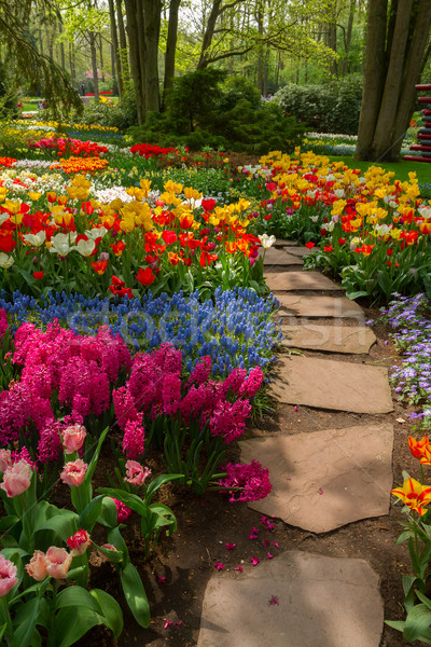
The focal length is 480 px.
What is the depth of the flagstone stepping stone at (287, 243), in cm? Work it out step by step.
Edge pixels: (274, 242), (296, 245)
Real size ≈ 27.1 cm
Apparent size = sqrt((296 - 274)^2 + (245 - 242)^2) = 22 px
Depth = focal length * real size / apparent size = 480 * 27.1 / 22 = 591.3 cm
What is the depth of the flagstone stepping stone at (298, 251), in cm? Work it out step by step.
Edge pixels: (285, 246), (309, 254)
Real size ≈ 28.9 cm
Apparent size = sqrt((309 - 285)^2 + (254 - 246)^2) = 25 px
Depth = focal length * real size / apparent size = 480 * 28.9 / 25 = 554.9 cm
